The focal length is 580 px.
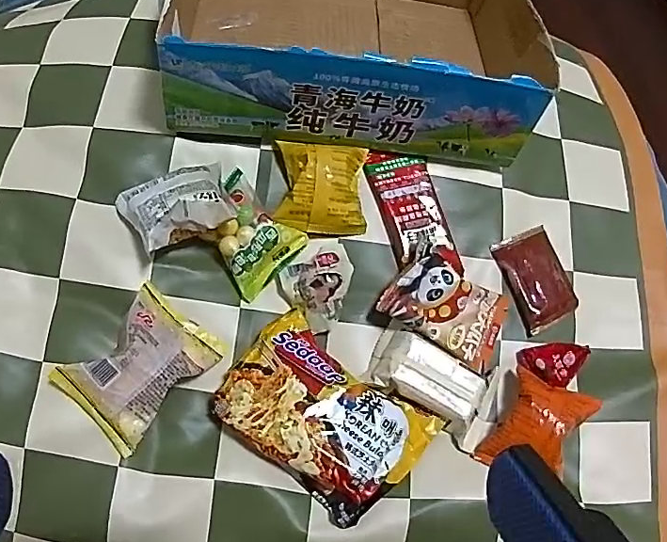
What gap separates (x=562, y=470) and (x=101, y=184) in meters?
0.46

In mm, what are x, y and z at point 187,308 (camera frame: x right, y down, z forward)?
(-116, 30, 451)

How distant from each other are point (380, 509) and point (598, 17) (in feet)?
6.92

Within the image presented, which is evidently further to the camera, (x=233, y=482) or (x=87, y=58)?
(x=87, y=58)

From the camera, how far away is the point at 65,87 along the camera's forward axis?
19.16 inches

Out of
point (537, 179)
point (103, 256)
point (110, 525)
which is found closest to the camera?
point (110, 525)

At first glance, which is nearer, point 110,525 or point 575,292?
point 110,525

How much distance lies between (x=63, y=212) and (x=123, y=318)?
108 mm

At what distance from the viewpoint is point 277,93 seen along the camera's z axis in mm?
445

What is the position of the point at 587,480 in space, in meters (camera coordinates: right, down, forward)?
(0.226, 0.178, 0.447)

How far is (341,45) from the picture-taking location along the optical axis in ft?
1.86

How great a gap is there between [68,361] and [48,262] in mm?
88

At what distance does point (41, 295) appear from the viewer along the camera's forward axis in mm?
418

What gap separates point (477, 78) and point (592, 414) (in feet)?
0.97

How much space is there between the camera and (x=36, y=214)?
44.0 centimetres

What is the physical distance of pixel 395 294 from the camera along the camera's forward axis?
1.515 ft

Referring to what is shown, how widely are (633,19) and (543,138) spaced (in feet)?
6.25

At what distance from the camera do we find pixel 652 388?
0.48 metres

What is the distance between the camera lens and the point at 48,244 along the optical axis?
43.4 centimetres

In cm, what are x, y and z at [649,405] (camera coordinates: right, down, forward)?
(30.2, 12.2, 47.7)

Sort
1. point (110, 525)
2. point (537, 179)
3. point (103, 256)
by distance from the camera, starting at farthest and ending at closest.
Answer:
point (537, 179) → point (103, 256) → point (110, 525)

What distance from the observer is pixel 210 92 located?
0.44 metres
